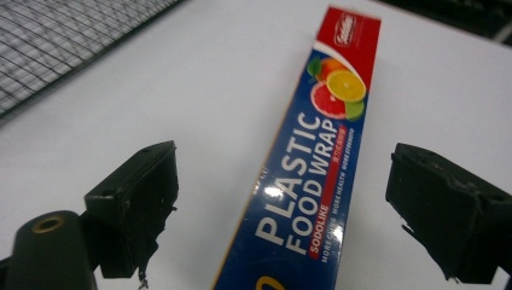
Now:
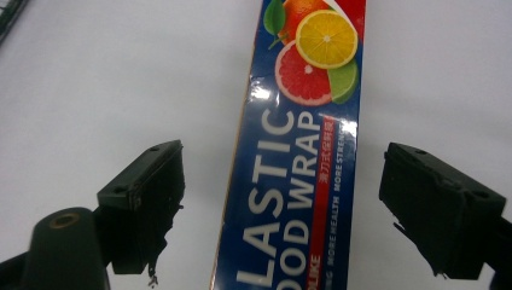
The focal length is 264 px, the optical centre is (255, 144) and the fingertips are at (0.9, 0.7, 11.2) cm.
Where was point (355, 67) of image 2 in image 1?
[363, 104]
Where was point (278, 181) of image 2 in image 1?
[304, 154]
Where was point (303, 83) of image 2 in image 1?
[328, 105]
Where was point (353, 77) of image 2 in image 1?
[360, 109]
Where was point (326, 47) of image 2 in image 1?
[345, 90]
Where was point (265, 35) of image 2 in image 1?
[307, 75]
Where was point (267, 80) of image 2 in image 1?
[305, 98]
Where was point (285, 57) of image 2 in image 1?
[319, 89]
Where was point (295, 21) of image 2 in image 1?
[327, 72]
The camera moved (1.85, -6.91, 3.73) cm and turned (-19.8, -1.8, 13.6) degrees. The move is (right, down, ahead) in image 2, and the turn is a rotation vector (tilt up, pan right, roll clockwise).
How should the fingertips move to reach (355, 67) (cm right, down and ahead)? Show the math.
Match in image 1: (363, 104)
Lens distortion: small
With the camera's turn undone = (363, 104) rotated by (19.8, 1.8, -13.6) degrees = (363, -31)
Parallax in y = -31 - 67 = -98 px
Pixels from centre = -31 - 144 = -175 px
Depth = (focal length * move down - pixels from centre * move ahead) / parallax = (264 * (-6.91) - (-175) * 3.73) / (-98) = (-1824.24 - (-652.75)) / (-98) = -1171.49 / (-98) = 12.0 cm
Right of the camera = (x - centre x) * depth / focal length = (355 - 255) * 12.0 / 264 = 4.5 cm
Down from the camera = (y - centre y) * depth / focal length = (67 - 144) * 12.0 / 264 = -3.5 cm
Offset = (right, down, depth) - fingertips = (4.5, -3.5, 12.0) - (0.9, 0.7, 11.2) = (3.6, -4.2, 0.8) cm
If I closed now, would that point be between the fingertips? no
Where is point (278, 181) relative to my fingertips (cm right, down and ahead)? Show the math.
Match in image 1: (304, 154)
Lens distortion: small
With the camera's turn undone = (304, 154) rotated by (19.8, 1.8, -13.6) degrees = (305, 47)
Parallax in y = 47 - 181 = -134 px
Pixels from centre = 47 - 144 = -97 px
Depth = (focal length * move down - pixels from centre * move ahead) / parallax = (264 * (-6.91) - (-97) * 3.73) / (-134) = (-1824.24 - (-361.81)) / (-134) = -1462.43 / (-134) = 10.9 cm
Right of the camera = (x - centre x) * depth / focal length = (278 - 255) * 10.9 / 264 = 0.9 cm
Down from the camera = (y - centre y) * depth / focal length = (181 - 144) * 10.9 / 264 = 1.5 cm
Offset = (right, down, depth) - fingertips = (0.9, 1.5, 10.9) - (0.9, 0.7, 11.2) = (0.0, 0.8, -0.3) cm
If I closed now, would that point be between the fingertips? yes
